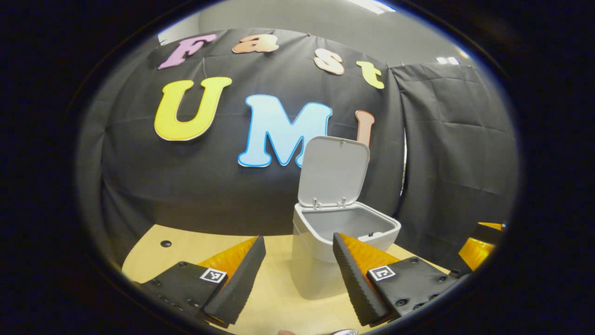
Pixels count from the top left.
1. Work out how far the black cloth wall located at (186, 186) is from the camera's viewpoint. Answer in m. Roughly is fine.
0.49 m
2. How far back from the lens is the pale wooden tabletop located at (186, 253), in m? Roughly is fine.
0.35 m
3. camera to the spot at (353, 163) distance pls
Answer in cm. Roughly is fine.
41 cm
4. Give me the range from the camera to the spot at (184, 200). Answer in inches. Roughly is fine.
19 in
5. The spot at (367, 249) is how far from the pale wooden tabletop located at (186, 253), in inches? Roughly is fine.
24 in
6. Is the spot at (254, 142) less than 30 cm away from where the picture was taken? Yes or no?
no
